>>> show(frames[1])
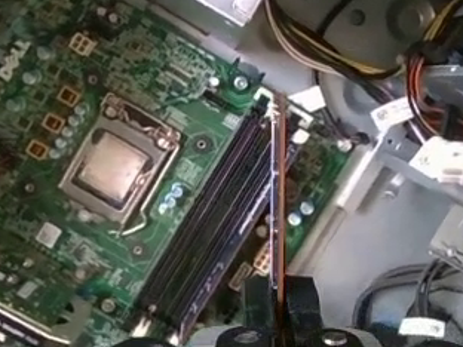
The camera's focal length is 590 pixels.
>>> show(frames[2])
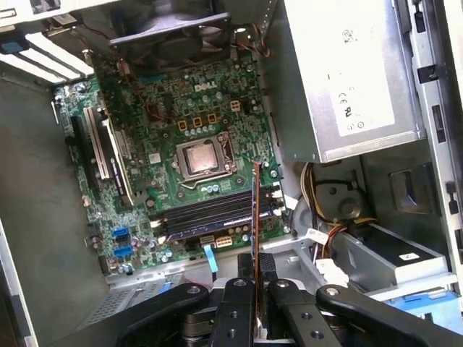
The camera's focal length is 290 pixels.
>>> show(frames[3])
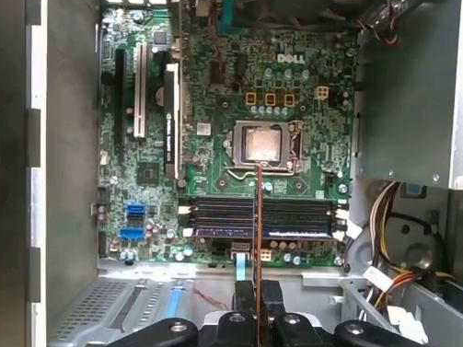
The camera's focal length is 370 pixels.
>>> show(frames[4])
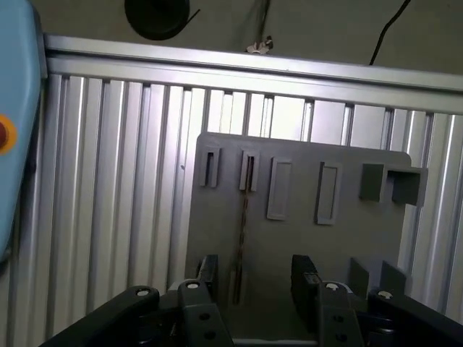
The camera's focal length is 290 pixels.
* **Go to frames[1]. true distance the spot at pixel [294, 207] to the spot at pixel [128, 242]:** 4.0 inches
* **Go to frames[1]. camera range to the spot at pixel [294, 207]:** 13.9 inches
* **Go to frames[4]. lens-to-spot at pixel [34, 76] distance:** 9.6 inches
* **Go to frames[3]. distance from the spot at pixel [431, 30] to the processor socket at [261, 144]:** 6.4 inches
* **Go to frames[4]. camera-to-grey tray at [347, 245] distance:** 10.9 inches
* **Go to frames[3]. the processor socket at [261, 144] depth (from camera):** 13.7 inches
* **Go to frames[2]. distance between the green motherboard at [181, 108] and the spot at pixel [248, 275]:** 10.2 inches
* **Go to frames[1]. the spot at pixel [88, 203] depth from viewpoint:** 13.8 inches
